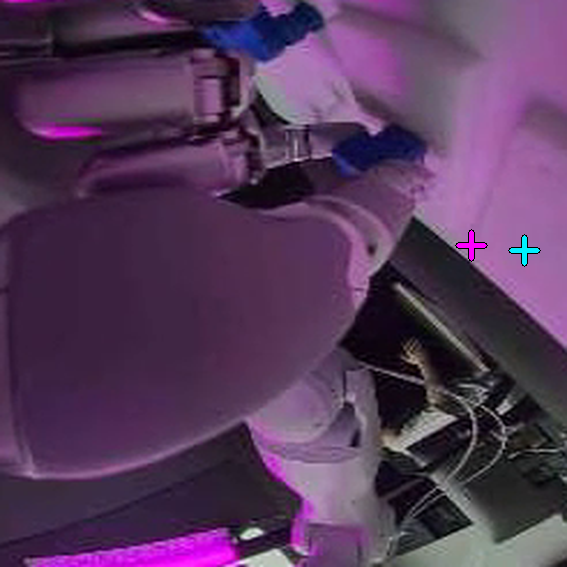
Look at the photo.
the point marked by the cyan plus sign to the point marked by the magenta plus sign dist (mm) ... 55
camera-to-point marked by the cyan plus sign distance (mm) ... 121
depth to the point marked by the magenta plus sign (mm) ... 174
